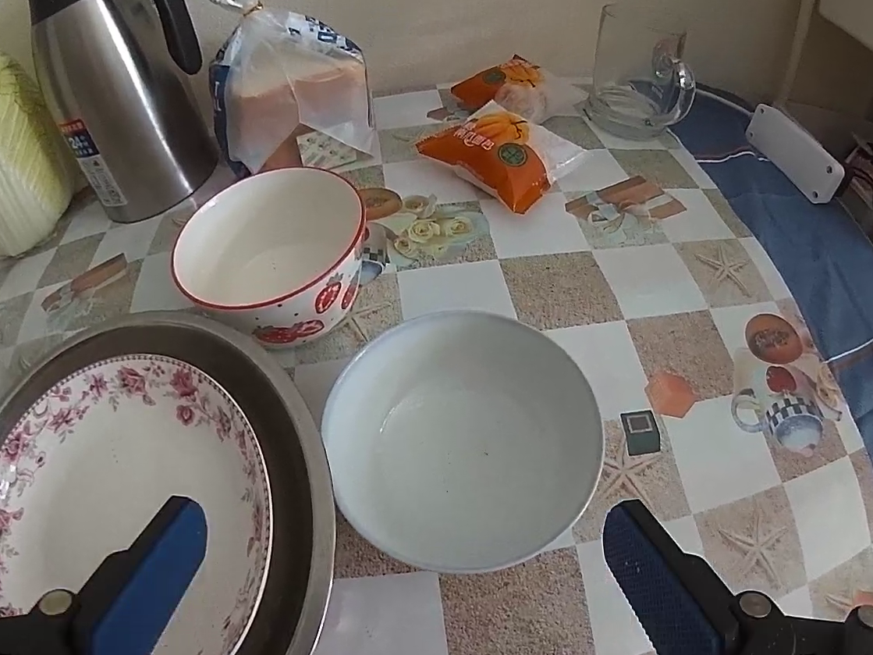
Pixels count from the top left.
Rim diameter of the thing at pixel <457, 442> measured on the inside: 104 mm
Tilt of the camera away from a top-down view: 36 deg
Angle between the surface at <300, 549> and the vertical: 77 deg
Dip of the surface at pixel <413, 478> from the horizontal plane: 22 deg
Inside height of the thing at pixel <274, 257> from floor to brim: 54 mm
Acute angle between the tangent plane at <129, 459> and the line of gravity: 80 deg
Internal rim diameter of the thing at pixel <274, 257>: 107 mm
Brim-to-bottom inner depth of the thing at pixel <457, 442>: 40 mm
